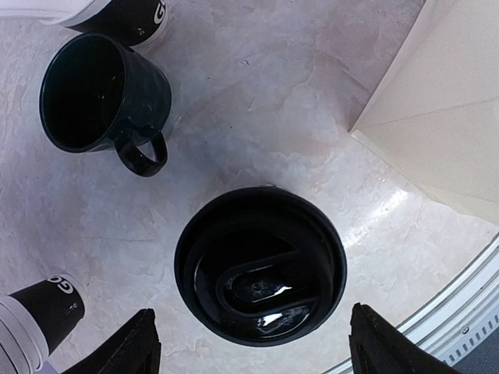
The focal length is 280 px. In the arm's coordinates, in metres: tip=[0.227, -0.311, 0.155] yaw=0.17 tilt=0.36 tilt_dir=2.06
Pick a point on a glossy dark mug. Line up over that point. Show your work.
Glossy dark mug: pixel (106, 97)
Going straight down, the gripper lands at: (260, 291)
Offset right in the image ≈ -0.154 m
Offset up in the image ≈ 0.124 m
Image right, in the arm's axes = (cos(yaw), sin(yaw)) = (cos(0.17), sin(0.17)) = (0.986, 0.169)
Image up, in the arm's axes = (-sin(yaw), cos(yaw)) = (-0.169, 0.986)
Move = offset right × image right + offset up × image up = -0.154 × (0.986, 0.169) + 0.124 × (-0.169, 0.986) = (-0.173, 0.096) m
New position = tip + move = (0.227, -0.311) + (-0.173, 0.096) = (0.054, -0.215) m
Length of the move = √((-0.173)² + 0.096²) = 0.198 m
Lined up already (within 0.02 m)? 0.198 ≥ 0.02, so no
